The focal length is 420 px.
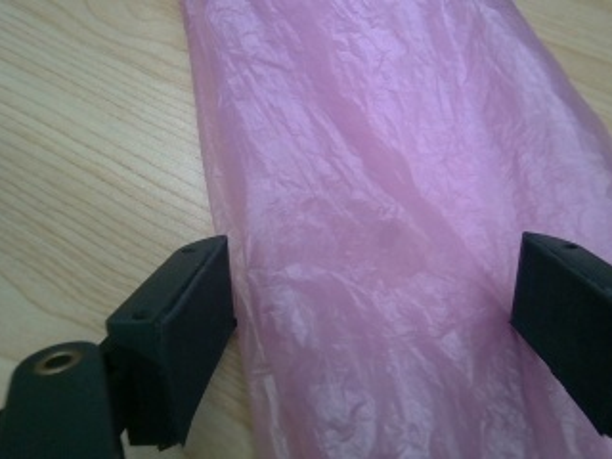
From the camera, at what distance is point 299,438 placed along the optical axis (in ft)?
0.256

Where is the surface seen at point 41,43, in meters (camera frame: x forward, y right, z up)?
(0.160, -0.097, 0.069)

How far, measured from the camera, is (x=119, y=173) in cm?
13.0

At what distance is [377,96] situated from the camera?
0.119 m

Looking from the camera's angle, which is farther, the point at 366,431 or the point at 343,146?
the point at 343,146

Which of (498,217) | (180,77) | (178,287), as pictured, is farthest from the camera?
(180,77)

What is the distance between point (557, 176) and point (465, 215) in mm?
41

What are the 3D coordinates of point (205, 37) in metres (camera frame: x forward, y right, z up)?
(0.149, -0.035, 0.068)

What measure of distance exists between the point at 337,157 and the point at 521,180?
55 millimetres

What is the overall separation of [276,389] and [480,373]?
0.041m

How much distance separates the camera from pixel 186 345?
6.9cm

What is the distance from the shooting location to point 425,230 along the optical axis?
0.095 m

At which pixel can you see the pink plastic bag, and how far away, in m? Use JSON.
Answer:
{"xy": [394, 192], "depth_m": 0.099}

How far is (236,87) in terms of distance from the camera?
12.8 cm

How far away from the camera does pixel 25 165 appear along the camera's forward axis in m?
0.133

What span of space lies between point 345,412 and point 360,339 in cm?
1.4

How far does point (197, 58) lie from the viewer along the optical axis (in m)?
0.148

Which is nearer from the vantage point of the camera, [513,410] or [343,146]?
[513,410]
